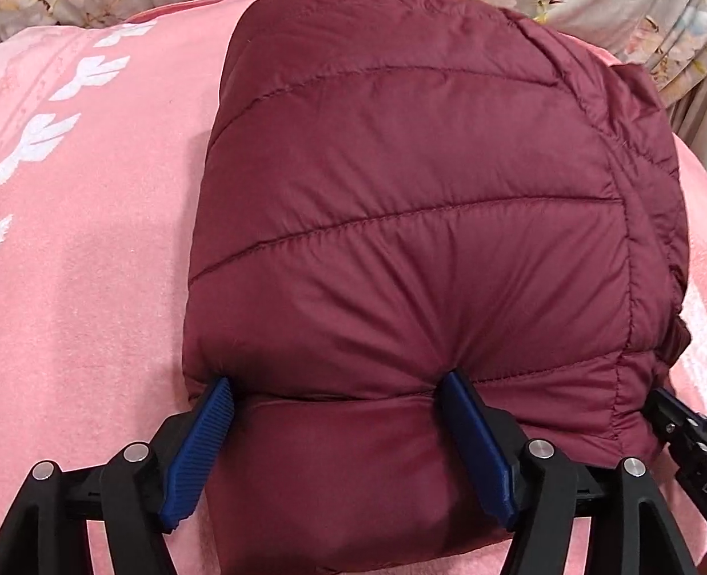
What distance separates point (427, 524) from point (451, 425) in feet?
0.11

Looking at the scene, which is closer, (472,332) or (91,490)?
(91,490)

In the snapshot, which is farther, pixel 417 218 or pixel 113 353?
pixel 113 353

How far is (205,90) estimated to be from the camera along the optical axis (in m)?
0.29

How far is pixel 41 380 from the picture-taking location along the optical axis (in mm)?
128

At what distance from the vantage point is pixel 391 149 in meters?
0.11

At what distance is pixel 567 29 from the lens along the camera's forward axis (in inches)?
20.13

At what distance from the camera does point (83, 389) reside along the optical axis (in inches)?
5.20

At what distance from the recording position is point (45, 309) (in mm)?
148

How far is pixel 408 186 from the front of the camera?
0.11 metres

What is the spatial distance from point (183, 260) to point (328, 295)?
0.375 ft

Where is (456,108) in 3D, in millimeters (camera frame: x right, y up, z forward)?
(37, 64, 111)

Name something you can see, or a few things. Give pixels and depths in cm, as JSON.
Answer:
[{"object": "pink blanket", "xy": [52, 262], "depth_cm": 16.4}]

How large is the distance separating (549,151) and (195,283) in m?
0.14

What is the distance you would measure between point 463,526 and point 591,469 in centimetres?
4.1

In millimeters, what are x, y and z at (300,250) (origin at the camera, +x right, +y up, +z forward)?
(-16, 11, 105)

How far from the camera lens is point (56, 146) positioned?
0.23m
